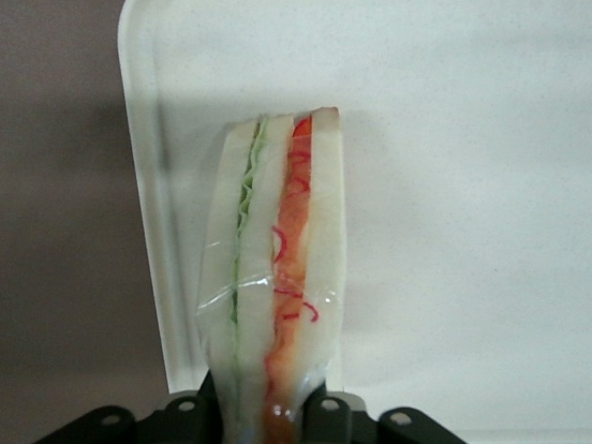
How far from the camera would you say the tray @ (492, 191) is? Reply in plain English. Looks like 203 millimeters.
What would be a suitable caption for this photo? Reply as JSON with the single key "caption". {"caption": "A sandwich in clear wrapping at a robot gripper above a pale tray"}
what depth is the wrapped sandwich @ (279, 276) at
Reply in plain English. That's 132 millimeters.
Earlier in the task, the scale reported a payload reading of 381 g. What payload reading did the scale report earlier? 381 g
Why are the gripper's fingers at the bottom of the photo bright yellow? The gripper's fingers are not bright yellow; they are black.
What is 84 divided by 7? 12
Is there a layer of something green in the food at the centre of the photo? Yes, there is
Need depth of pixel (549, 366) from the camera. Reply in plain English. It's about 236 millimeters away.
